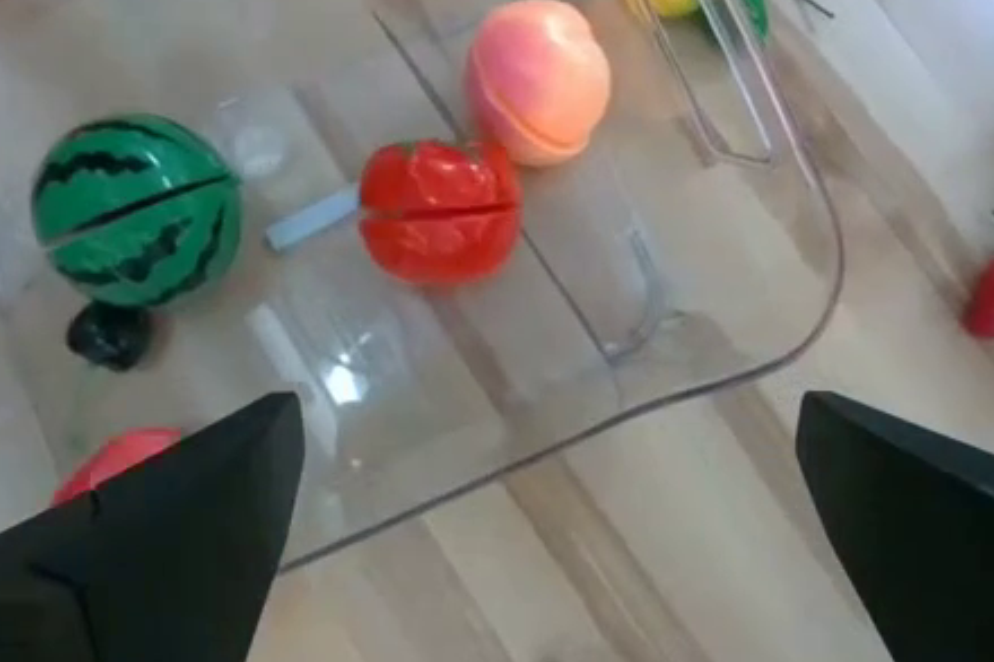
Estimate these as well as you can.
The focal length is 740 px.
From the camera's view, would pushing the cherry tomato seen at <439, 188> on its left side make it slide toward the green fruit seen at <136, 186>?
no
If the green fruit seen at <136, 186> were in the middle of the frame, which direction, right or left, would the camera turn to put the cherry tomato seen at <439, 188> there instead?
right
